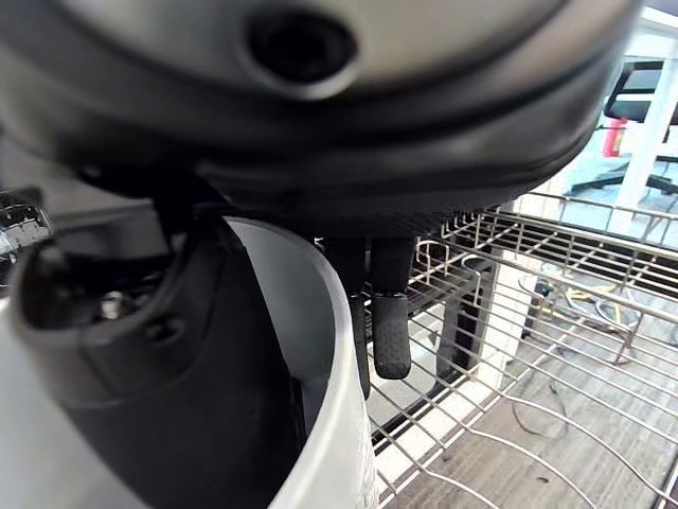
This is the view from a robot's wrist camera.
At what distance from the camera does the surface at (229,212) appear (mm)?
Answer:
72 millimetres
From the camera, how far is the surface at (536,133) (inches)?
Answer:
2.4 inches
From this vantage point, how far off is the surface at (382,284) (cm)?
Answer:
13.9 centimetres
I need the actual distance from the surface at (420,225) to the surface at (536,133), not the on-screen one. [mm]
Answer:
59 millimetres
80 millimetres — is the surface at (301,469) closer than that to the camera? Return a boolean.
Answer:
true
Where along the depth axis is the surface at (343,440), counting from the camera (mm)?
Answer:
60 millimetres
